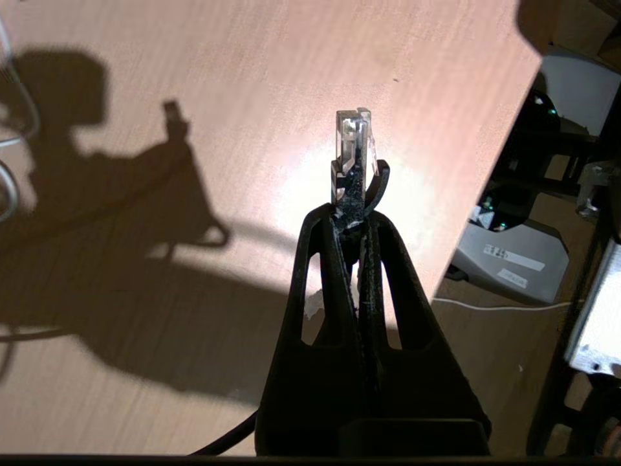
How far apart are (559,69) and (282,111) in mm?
815

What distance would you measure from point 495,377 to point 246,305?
1.132 m

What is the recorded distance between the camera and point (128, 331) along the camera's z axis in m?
0.330

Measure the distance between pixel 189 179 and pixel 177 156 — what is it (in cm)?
1.9

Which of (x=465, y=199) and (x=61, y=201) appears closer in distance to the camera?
(x=61, y=201)

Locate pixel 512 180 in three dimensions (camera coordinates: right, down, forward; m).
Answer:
(0.407, -0.106, 0.852)

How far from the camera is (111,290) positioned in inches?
12.77

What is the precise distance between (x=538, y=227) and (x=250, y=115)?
82.1 cm

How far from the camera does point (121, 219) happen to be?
32.0 cm

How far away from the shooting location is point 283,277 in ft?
1.147

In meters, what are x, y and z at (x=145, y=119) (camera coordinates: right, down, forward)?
(-0.124, -0.085, 0.316)

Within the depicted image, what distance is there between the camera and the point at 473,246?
2.955ft

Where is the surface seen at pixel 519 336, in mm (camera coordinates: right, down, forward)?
(616, 305, 1231)

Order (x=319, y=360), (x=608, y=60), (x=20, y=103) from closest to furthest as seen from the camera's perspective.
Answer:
(x=319, y=360)
(x=20, y=103)
(x=608, y=60)

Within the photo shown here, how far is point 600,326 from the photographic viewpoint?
0.358 m

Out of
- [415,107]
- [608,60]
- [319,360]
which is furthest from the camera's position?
[608,60]

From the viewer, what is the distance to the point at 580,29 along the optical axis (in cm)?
112.6

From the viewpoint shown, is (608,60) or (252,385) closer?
(252,385)

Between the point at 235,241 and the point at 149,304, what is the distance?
8.4 cm

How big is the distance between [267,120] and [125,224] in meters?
0.136

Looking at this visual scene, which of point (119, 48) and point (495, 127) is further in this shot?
point (495, 127)

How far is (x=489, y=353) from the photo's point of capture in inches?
47.94

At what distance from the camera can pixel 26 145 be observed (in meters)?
0.301
